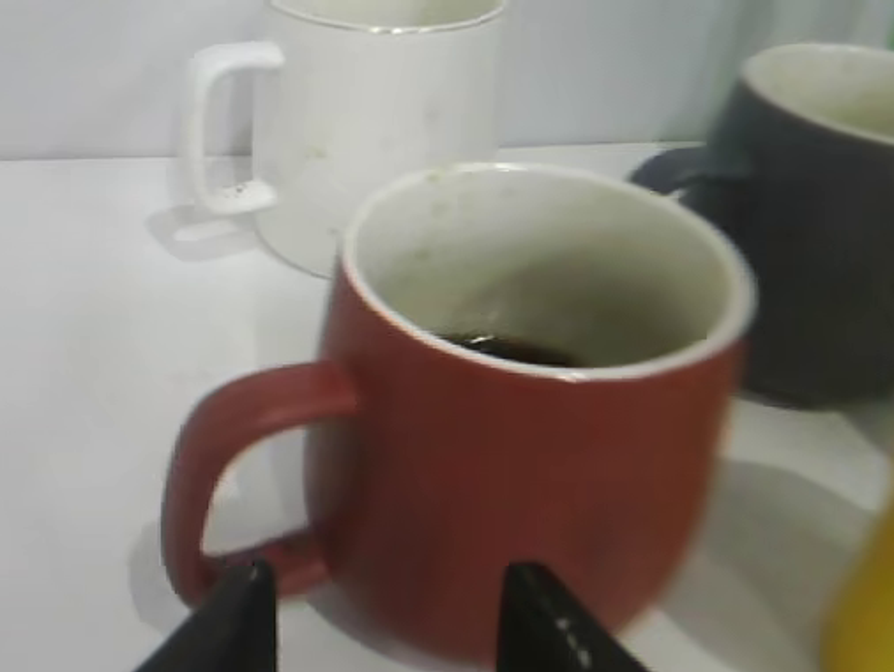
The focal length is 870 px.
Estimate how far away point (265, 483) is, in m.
0.232
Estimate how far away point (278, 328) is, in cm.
29.0
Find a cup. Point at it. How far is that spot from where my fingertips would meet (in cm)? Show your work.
Where the fingertips would meet: pixel (387, 651), depth ~ 12.0 cm
Cup: pixel (377, 89), depth ~ 27.2 cm
Ahead = object depth - fingertip depth = 27.2 - 12.0 = 15.2 cm
Right of the fingertips ~ 0.0 cm
Down from the fingertips ~ -13.1 cm
Total distance = sqrt(ahead**2 + right**2 + down**2) = sqrt(15.2**2 + 0.0**2 + (-13.1)**2) = 20.1 cm
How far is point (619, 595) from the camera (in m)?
0.171
